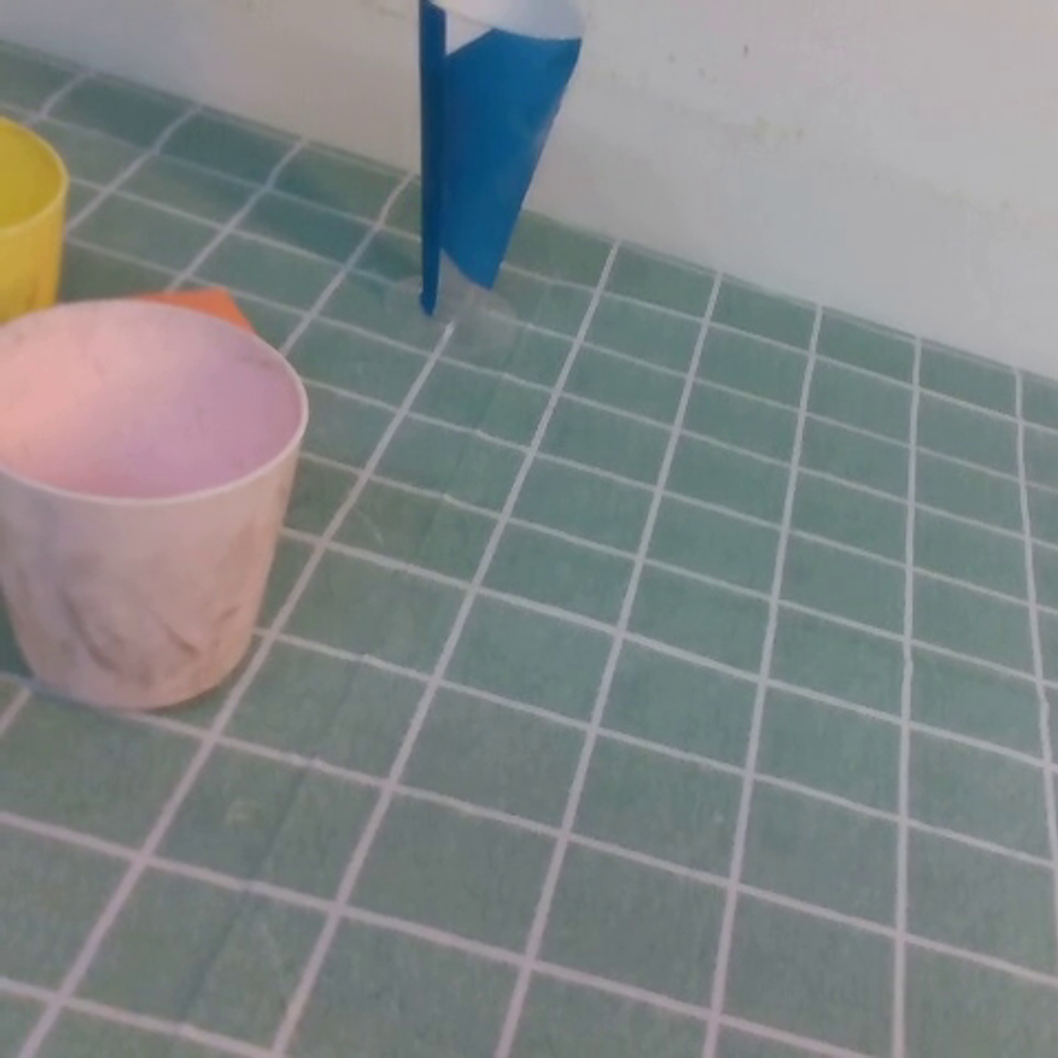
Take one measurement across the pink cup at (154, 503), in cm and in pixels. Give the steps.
True size ≈ 10.7 cm
Opposite edges: (154, 305), (154, 706)
Size in pixels = 706 − 305 = 401 px
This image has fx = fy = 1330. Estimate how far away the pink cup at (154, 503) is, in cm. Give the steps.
Distance from the camera = focal length × true size ÷ size in pixels = 1330 × 10.7 ÷ 401 = 35.5 cm
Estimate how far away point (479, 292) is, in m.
0.531
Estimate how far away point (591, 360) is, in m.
0.546
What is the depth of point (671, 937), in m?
0.362
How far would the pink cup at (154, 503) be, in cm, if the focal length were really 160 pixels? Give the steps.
Distance from the camera = focal length × true size ÷ size in pixels = 160 × 10.7 ÷ 401 = 4.3 cm
